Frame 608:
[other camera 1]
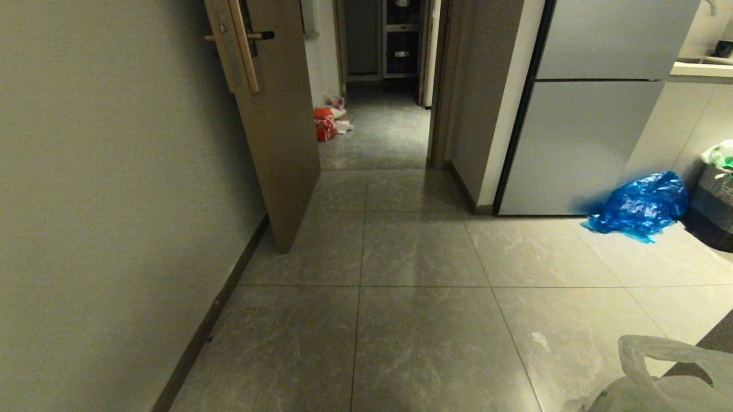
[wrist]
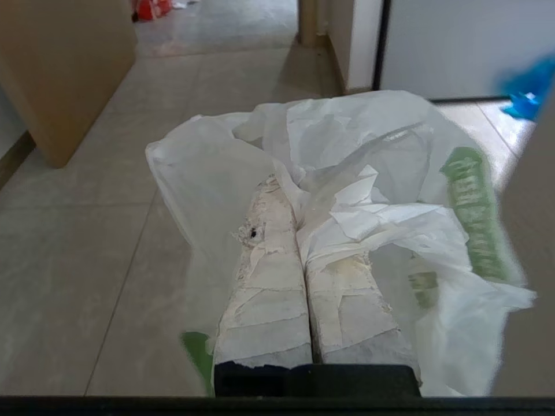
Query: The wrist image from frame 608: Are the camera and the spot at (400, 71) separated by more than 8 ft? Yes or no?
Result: No.
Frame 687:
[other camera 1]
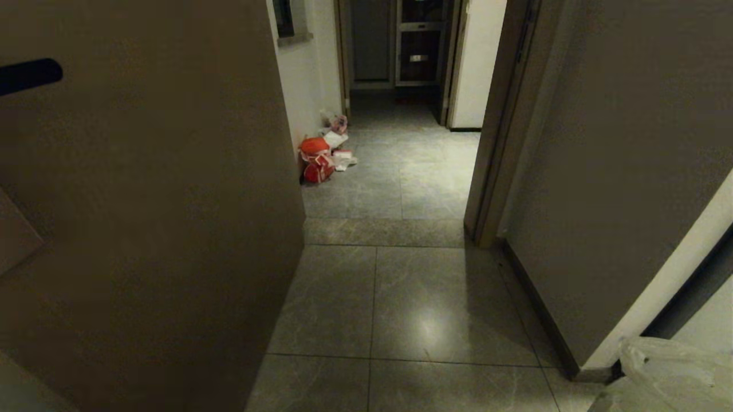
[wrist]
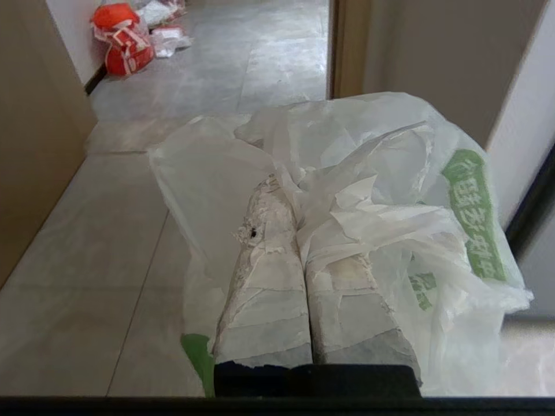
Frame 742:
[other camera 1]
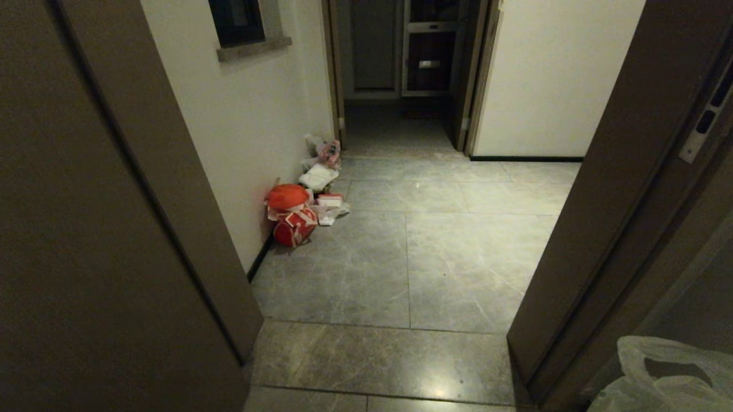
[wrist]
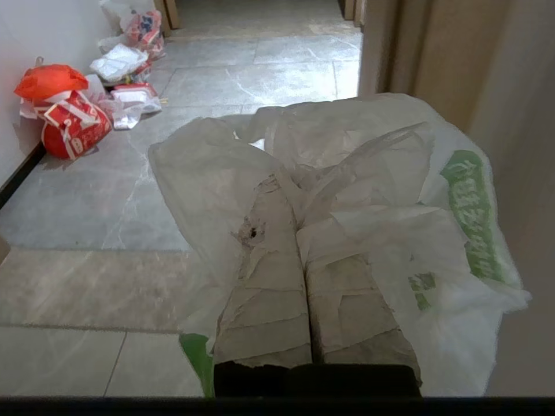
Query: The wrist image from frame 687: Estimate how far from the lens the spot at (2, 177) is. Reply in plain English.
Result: The depth at the spot at (2, 177) is 3.2 ft.
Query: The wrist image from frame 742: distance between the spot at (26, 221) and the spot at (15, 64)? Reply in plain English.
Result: The actual distance between the spot at (26, 221) and the spot at (15, 64) is close to 1.9 ft.
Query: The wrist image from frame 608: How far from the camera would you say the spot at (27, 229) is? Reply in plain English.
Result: From where the picture was taken, the spot at (27, 229) is about 3.8 ft away.
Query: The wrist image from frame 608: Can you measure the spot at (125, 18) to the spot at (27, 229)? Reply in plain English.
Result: The direct distance between the spot at (125, 18) and the spot at (27, 229) works out to 4.5 ft.
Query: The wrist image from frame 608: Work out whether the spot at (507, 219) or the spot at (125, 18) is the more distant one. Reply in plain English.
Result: Checking the spot at (507, 219) against the spot at (125, 18), the farther from the camera turns out to be the spot at (125, 18).
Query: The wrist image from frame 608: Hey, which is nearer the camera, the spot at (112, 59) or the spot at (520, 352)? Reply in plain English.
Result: Depth-wise, of the spot at (112, 59) and the spot at (520, 352), the nearer is the spot at (520, 352).
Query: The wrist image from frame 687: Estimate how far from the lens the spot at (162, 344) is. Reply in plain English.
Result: The camera is separated from the spot at (162, 344) by 2.8 ft.
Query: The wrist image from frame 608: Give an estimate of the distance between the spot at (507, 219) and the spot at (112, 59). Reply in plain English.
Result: The 3D distance between the spot at (507, 219) and the spot at (112, 59) comes to 6.3 ft.
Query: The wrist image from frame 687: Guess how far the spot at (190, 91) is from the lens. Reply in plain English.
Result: Seen from the camera, the spot at (190, 91) lies at a depth of 5.7 ft.
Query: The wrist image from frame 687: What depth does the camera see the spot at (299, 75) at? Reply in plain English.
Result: The spot at (299, 75) lies at roughly 5.9 ft from the camera.
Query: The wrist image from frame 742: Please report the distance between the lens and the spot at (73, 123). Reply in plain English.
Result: The spot at (73, 123) lies at roughly 4.3 ft from the camera.
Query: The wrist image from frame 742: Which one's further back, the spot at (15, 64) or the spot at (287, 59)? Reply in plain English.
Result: Of the pair the spot at (15, 64) and the spot at (287, 59), the one farther out is the spot at (287, 59).
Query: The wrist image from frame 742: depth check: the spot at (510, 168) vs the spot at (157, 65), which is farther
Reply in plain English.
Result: Of the spot at (510, 168) and the spot at (157, 65), the one sitting further away is the spot at (157, 65).
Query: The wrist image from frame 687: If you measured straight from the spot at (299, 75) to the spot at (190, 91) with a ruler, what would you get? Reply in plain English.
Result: The straight-line distance between the spot at (299, 75) and the spot at (190, 91) is 1.7 ft.
